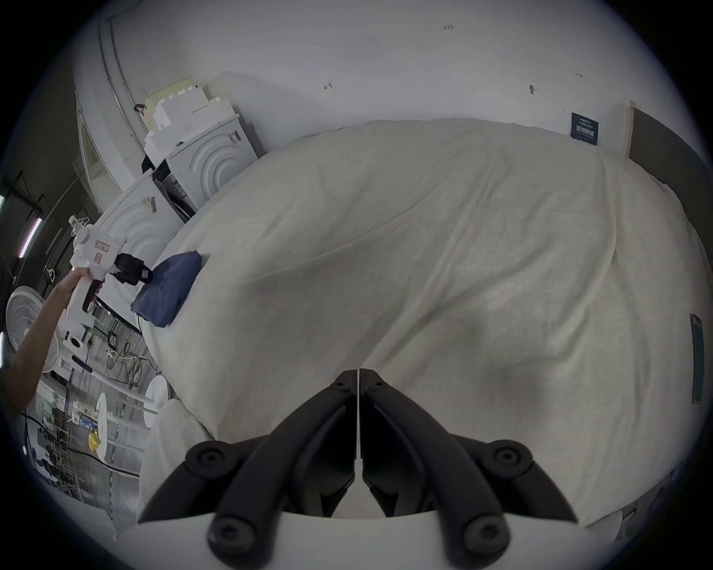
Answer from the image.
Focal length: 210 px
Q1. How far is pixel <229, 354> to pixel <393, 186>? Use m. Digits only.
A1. 0.361

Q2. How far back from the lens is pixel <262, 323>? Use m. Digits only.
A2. 0.241

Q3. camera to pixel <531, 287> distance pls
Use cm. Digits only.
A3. 17.0

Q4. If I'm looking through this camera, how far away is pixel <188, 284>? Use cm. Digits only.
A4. 34.6

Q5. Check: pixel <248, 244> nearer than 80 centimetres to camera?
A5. Yep.

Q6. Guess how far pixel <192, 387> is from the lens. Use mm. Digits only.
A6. 214

